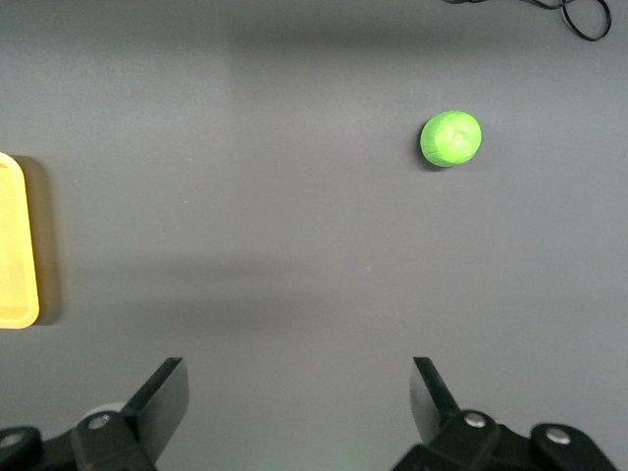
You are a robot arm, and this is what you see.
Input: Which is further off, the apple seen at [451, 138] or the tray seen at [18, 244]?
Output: The tray
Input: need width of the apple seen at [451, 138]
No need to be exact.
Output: 3 inches
